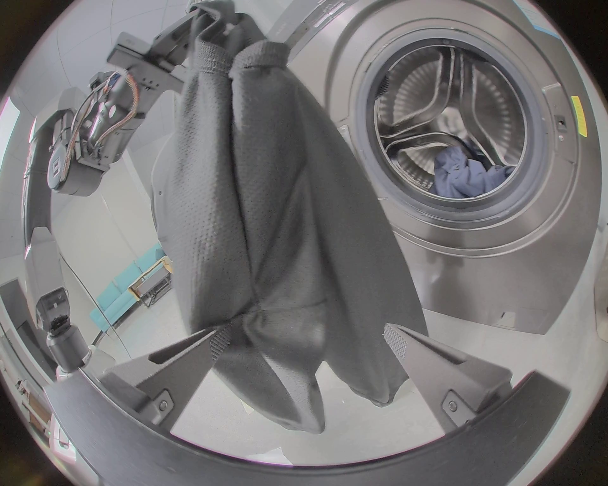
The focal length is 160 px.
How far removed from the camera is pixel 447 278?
29.2cm

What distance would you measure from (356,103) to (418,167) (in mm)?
354

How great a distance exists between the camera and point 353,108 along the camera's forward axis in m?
0.245

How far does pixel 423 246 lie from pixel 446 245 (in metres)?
0.049

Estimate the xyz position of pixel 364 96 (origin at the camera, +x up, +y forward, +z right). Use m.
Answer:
(0.253, 0.215, 0.103)

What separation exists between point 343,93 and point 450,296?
1.650 ft

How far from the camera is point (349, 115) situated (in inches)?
10.26

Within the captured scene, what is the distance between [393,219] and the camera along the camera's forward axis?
0.338 m

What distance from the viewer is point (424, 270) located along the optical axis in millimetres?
333

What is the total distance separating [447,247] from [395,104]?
0.461 metres

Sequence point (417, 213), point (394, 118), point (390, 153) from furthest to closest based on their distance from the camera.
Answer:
point (390, 153), point (394, 118), point (417, 213)

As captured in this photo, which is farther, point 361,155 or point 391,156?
point 391,156

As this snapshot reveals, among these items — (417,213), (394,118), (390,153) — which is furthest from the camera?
(390,153)

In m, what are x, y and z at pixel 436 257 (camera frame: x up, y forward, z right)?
(-0.031, 0.292, 0.280)

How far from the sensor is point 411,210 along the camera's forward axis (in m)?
0.288

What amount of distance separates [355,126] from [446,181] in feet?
0.894

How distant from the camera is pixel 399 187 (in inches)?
11.68

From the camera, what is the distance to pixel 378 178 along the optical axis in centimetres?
30.2

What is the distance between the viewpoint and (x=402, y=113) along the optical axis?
15.01 inches

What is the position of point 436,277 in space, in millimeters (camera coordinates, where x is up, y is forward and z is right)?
(-81, 315, 308)

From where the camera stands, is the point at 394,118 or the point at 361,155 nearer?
the point at 361,155

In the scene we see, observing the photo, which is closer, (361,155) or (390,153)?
(361,155)

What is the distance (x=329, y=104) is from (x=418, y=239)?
0.334m
